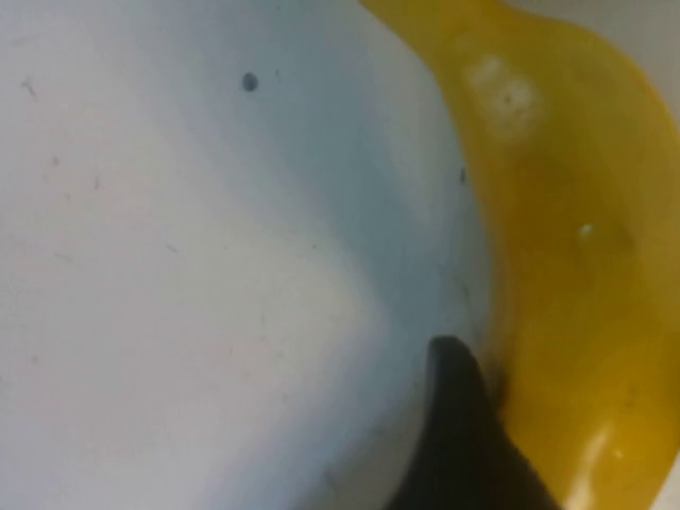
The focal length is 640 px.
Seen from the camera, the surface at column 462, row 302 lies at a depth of 13.5 cm.
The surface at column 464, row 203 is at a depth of 12.9 cm.
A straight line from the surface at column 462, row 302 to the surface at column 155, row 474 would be 8.2 cm long.
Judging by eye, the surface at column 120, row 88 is 12.7 cm from the camera.
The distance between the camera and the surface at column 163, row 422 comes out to 14.7 cm.
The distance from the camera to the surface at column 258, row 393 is 14.4 cm.
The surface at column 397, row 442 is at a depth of 14.5 cm.
